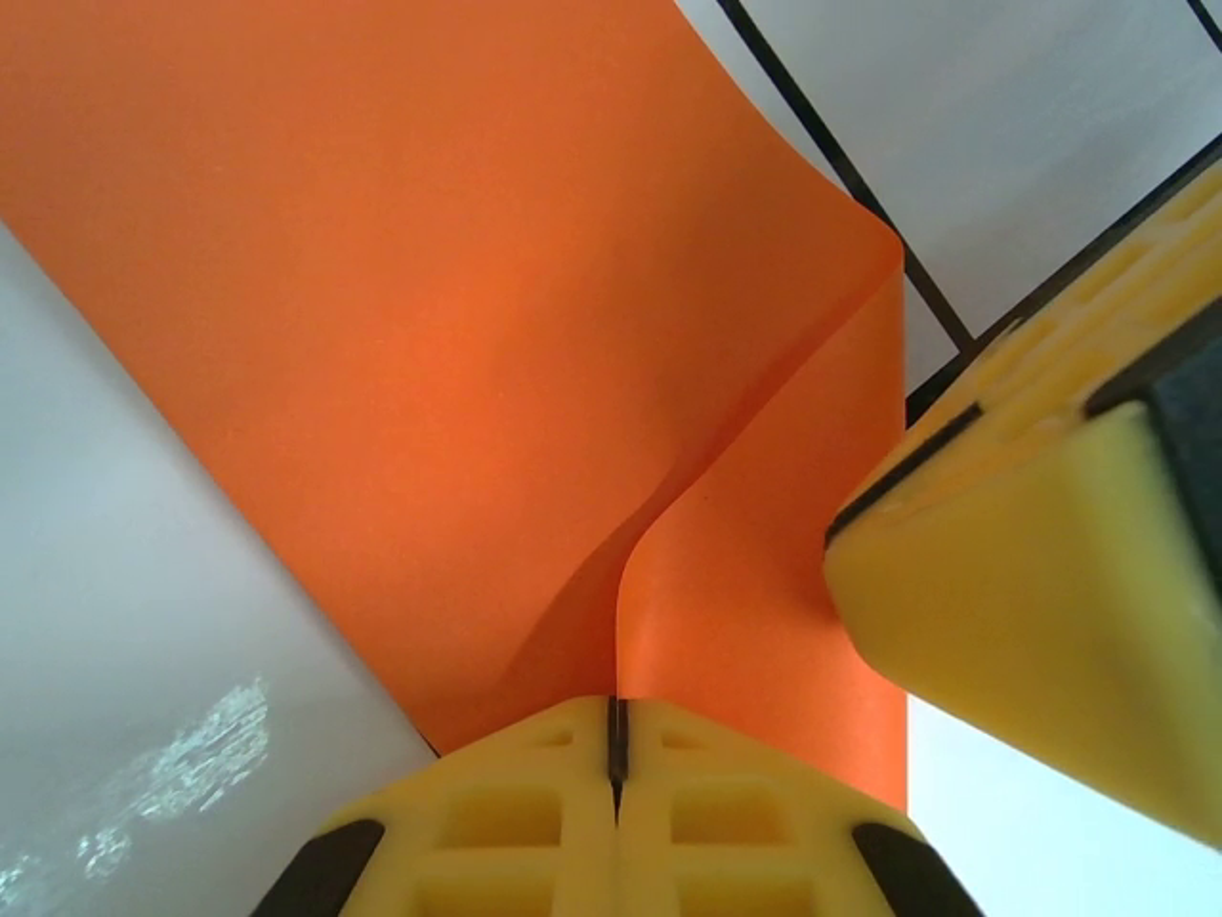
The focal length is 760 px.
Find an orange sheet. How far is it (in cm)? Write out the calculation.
Pixel: (461, 276)
Edge pixels: (155, 401), (898, 401)
Apparent size = 898 - 155 = 743 px
Real size: about 10.1 cm
Distance from the camera = focal length * real size / apparent size = 760 * 10.1 / 743 = 10.3 cm
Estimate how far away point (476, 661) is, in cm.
9.4
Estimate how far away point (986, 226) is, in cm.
12.9
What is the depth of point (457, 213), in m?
0.10
